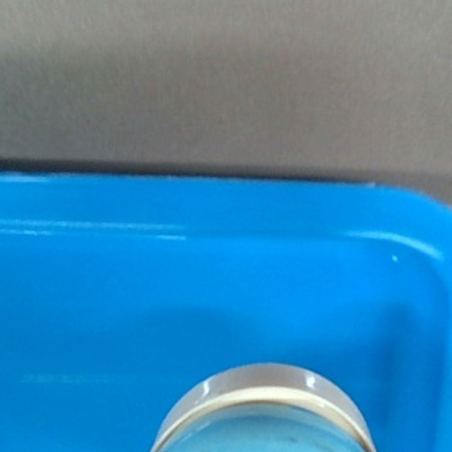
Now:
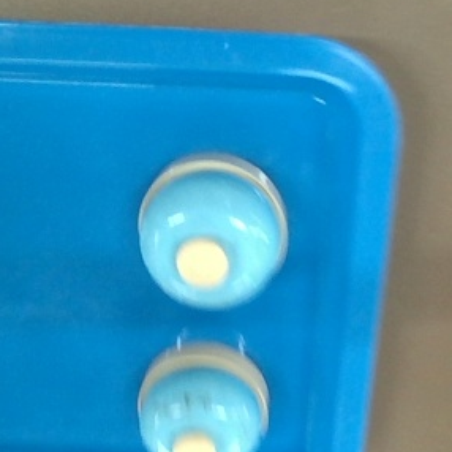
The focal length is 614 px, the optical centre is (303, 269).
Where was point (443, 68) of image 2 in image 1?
out of view
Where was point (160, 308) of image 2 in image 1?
out of view
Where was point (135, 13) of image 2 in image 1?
[156, 148]
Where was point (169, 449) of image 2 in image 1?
out of view
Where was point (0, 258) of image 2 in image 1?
out of view
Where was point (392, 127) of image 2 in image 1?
out of view
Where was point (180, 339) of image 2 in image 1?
out of view
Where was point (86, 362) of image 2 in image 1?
out of view
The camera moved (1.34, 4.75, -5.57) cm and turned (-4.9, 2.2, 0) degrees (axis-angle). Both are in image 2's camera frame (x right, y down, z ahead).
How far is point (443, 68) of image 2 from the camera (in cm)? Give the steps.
Same point in image 1: out of view, so can't triangulate
Depth ≈ 24.9 cm
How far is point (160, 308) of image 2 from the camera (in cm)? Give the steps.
Same point in image 1: out of view, so can't triangulate
Depth ≈ 29.3 cm
